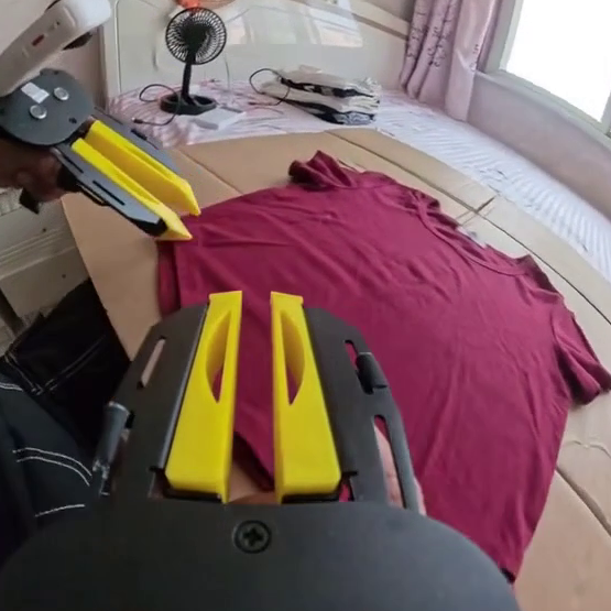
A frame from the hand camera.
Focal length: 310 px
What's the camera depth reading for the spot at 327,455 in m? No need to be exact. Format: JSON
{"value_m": 0.07}

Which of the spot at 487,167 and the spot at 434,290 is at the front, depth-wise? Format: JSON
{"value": "spot at 434,290"}

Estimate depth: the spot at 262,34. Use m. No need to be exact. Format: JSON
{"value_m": 1.10}

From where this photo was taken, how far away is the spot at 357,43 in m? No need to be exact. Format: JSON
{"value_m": 1.49}

